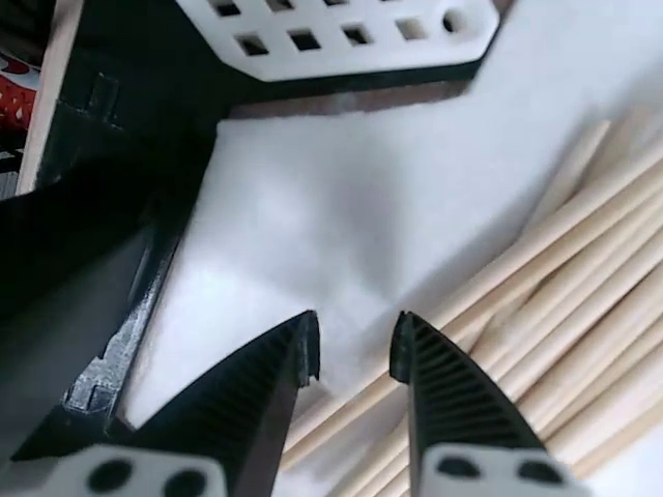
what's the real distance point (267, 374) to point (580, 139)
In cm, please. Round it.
11 cm.
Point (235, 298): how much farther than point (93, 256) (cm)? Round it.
4 cm.
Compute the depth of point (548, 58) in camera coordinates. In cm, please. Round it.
12 cm.
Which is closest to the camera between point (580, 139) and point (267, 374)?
Point (267, 374).
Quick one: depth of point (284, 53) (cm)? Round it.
12 cm.
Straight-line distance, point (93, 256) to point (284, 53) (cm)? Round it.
7 cm.
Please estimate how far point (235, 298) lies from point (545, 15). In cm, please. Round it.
12 cm.
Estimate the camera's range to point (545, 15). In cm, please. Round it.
12 cm.
